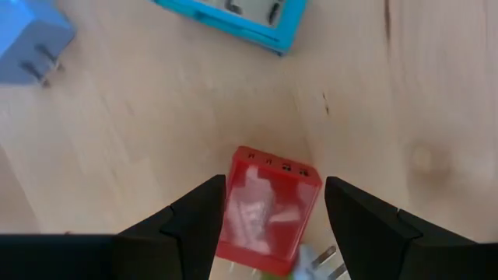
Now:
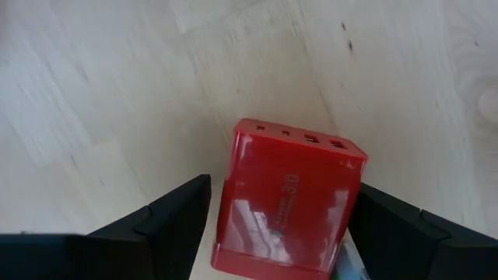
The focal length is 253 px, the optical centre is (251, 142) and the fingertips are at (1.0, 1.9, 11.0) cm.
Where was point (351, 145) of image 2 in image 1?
[314, 173]
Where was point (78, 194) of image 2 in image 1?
[113, 199]
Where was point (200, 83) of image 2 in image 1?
[218, 125]
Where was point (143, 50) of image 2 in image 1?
[179, 98]
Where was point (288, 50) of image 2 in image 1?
[284, 108]
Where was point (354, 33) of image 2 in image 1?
[331, 101]
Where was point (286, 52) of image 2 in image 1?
[282, 109]
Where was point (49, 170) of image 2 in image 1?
[93, 178]
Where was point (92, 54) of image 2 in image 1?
[140, 97]
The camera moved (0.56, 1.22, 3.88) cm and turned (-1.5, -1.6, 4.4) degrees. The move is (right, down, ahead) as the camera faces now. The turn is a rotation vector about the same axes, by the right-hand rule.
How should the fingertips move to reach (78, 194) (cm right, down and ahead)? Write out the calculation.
In image 1: (113, 199)
Lens distortion: small
With the camera's turn undone = (113, 199) rotated by (1.5, 1.6, -4.4) degrees = (127, 201)
Disparity in x = 127 - 78 = 49 px
Pixels from centre = 127 - 251 = -124 px
Depth = (focal length · move right - pixels from centre · move ahead) / disparity = (253 · 0.56 - (-124) · 3.88) / 49 = (141.68 - (-481.12)) / 49 = 622.8 / 49 = 12.7 cm
Right of the camera = (x - centre x) · depth / focal length = (78 - 251) · 12.7 / 253 = -8.7 cm
Down from the camera = (y - centre y) · depth / focal length = (194 - 142) · 12.7 / 253 = 2.6 cm
From the fingertips = (right, down, depth) - fingertips = (-8.7, 2.6, 12.7) - (1.0, 1.9, 11.0) = (-9.7, 0.7, 1.7) cm
If I closed now, would that point be between the fingertips? no
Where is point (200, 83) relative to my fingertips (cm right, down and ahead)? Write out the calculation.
In image 1: (218, 125)
Lens distortion: small
With the camera's turn undone = (218, 125) rotated by (1.5, 1.6, -4.4) degrees = (224, 121)
Disparity in y = 121 - 83 = 38 px
Pixels from centre = 121 - 142 = -21 px
Depth = (focal length · move down - pixels from centre · move ahead) / disparity = (253 · 1.22 - (-21) · 3.88) / 38 = (308.66 - (-81.48)) / 38 = 390.14 / 38 = 10.3 cm
Right of the camera = (x - centre x) · depth / focal length = (200 - 251) · 10.3 / 253 = -2.1 cm
Down from the camera = (y - centre y) · depth / focal length = (83 - 142) · 10.3 / 253 = -2.4 cm
From the fingertips = (right, down, depth) - fingertips = (-2.1, -2.4, 10.3) - (1.0, 1.9, 11.0) = (-3.1, -4.3, -0.7) cm
If I closed now, would that point be between the fingertips? no
